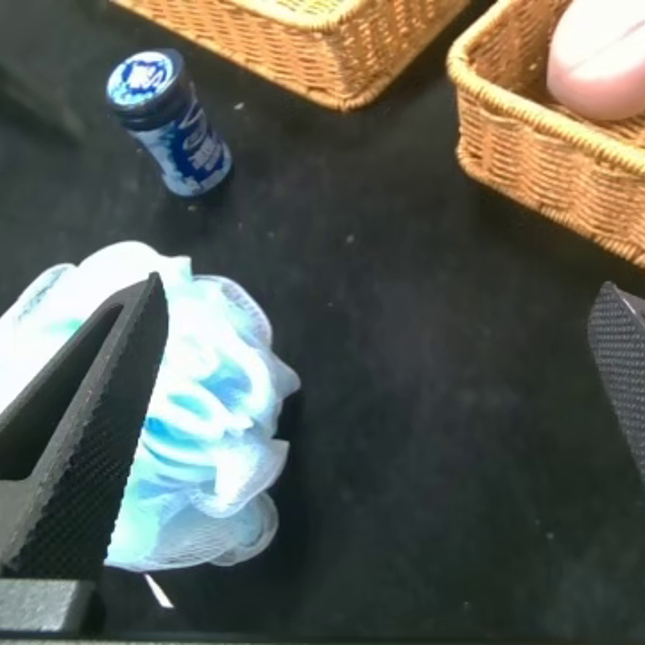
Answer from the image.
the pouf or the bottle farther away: bottle
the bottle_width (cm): 4.3
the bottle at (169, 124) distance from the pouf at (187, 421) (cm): 20.3
